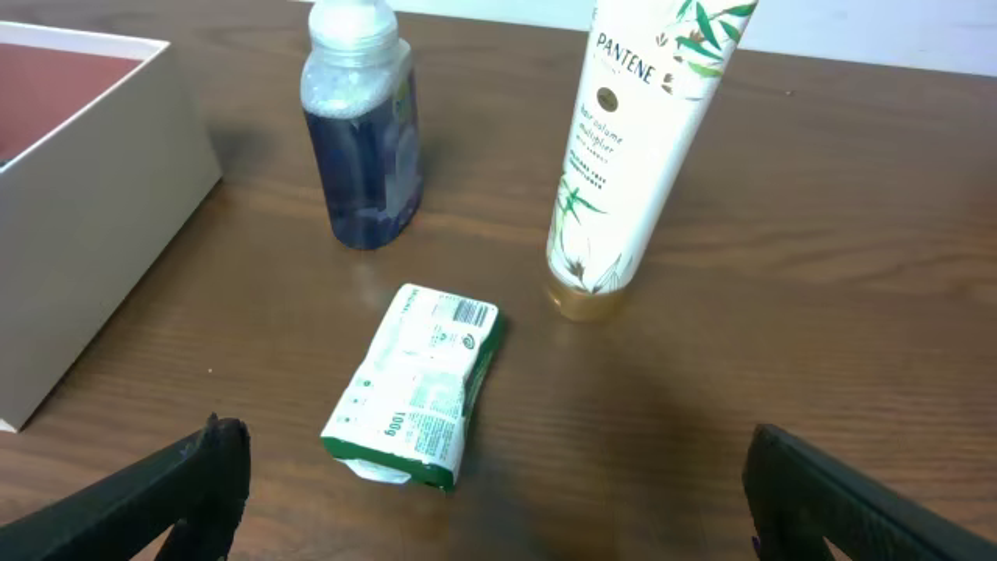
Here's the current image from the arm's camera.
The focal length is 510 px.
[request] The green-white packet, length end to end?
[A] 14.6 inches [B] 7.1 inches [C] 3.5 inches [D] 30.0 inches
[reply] C
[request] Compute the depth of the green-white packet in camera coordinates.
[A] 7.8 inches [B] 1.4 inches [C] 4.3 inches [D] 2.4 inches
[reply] A
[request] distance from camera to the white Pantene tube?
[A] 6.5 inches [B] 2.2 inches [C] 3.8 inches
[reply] A
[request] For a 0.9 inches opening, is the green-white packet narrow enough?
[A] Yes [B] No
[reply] B
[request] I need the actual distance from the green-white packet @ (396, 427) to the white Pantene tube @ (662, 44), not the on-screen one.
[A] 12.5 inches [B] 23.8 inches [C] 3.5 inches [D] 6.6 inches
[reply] D
